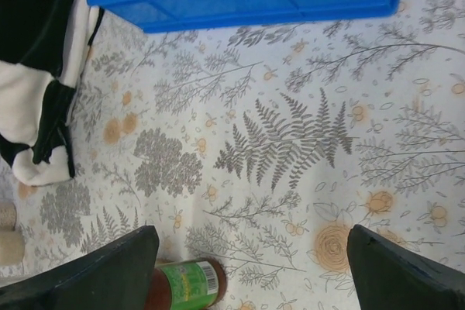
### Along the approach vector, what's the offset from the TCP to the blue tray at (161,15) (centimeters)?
33.1 cm along the approach axis.

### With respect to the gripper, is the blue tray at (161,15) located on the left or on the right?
Left, I think.

